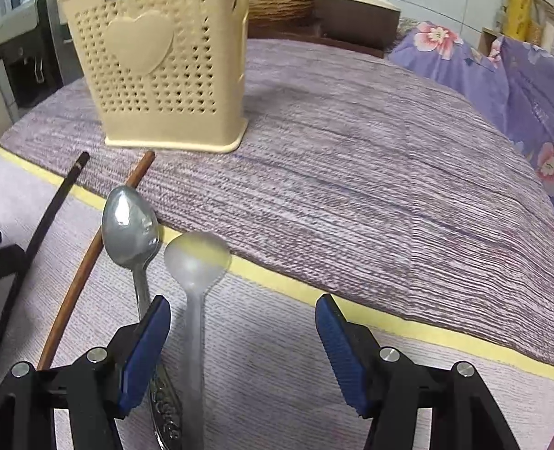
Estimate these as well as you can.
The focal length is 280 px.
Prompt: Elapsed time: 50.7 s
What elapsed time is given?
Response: 50.7 s

Prompt: Report the depth value at the black chopstick located at (x=55, y=202). No need to be exact.
Response: 17 cm.

Prompt: Give me the depth of the brown chopstick located at (x=91, y=262). No need to be exact.
Response: 14 cm.

Prompt: Would you say the pale matte spoon located at (x=196, y=256) lies more than 6.3 cm from where the camera is? (Y/N)
Response: Y.

Prompt: What's the distance from my viewpoint to the shiny metal spoon located at (x=130, y=225)? No need to be exact.
Response: 14 cm.

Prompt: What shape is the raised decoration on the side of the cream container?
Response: The raised decoration is shaped like a heart.

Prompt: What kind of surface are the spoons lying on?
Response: A grey, streaked tabletop with a yellow stripe

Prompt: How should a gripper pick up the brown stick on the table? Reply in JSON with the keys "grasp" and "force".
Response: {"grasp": "pinch across its thin width near the middle", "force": "gentle"}

